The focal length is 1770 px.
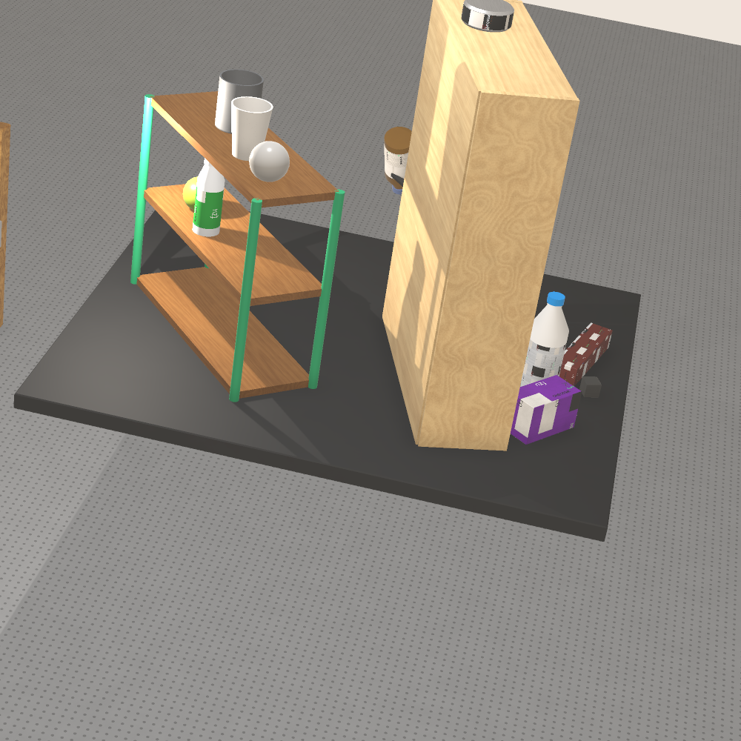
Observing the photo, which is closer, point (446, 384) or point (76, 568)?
point (446, 384)

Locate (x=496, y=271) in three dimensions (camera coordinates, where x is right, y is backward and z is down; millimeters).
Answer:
(202, -2840, -158)

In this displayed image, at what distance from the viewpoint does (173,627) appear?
3648mm

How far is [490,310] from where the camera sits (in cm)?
287.6

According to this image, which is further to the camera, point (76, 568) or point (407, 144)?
point (76, 568)

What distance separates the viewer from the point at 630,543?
4.143 metres

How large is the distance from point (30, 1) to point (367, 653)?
3.877 m

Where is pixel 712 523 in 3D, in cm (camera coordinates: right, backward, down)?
(82.2, -426.5, 36.8)

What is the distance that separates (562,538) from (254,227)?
5.029ft

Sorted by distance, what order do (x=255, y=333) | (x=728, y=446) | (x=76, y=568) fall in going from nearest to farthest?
(x=255, y=333)
(x=76, y=568)
(x=728, y=446)

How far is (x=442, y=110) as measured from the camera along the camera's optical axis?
2.940 meters

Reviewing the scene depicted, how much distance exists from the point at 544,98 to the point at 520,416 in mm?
599

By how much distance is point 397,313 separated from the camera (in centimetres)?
322.6

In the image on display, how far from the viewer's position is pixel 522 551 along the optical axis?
13.300 feet

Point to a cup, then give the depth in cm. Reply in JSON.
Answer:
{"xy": [249, 124], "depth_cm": 294.5}

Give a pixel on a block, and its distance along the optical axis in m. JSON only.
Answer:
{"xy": [590, 387], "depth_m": 3.206}

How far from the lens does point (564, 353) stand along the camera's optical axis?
10.713 ft

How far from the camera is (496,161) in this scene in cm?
273.9

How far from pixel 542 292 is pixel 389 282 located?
389 millimetres
